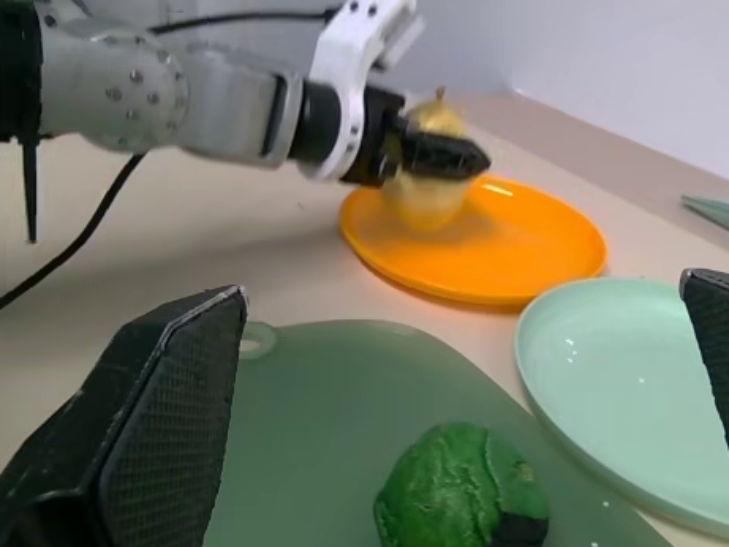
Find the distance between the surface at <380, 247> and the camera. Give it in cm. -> The surface at <380, 247> appears at a camera distance of 43.7 cm.
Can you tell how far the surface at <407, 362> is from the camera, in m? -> The distance between the lens and the surface at <407, 362> is 0.333 m.
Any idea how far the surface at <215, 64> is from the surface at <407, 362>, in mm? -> The distance of the surface at <215, 64> from the surface at <407, 362> is about 180 mm.
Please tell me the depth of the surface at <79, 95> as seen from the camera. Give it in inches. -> The surface at <79, 95> has a depth from the camera of 11.0 in.
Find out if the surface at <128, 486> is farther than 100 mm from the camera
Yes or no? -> No.
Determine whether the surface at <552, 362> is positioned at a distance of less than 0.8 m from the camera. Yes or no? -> Yes.
